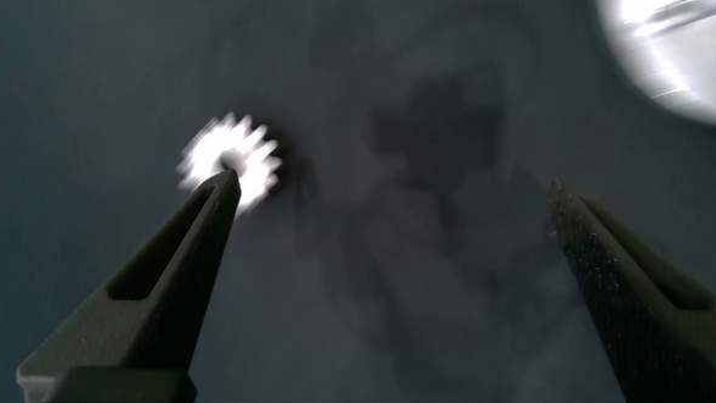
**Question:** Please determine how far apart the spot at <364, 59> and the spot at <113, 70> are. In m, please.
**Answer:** 0.136 metres

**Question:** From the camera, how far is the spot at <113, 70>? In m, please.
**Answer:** 0.210 metres

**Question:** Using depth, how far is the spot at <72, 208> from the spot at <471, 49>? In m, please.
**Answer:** 0.239 metres

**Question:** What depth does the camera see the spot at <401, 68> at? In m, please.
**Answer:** 0.187 metres

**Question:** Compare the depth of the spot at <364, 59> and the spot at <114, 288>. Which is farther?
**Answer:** The spot at <364, 59>

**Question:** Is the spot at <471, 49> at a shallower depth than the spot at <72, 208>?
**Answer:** Yes

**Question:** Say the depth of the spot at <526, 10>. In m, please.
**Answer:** 0.173 metres

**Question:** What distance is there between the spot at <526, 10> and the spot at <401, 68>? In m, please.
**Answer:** 0.060 metres

